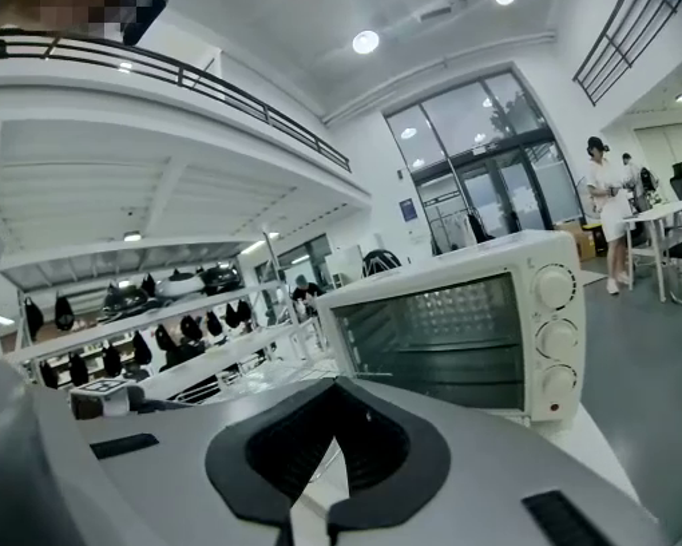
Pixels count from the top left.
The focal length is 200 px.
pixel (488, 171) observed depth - 10.7 feet
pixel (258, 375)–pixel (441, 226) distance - 12.8 feet
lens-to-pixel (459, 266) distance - 0.8 feet
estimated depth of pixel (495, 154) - 10.3 feet
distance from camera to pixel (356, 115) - 13.5 feet
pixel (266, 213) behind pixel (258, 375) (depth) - 6.4 feet
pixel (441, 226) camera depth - 12.2 feet
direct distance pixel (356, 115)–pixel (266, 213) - 10.4 feet
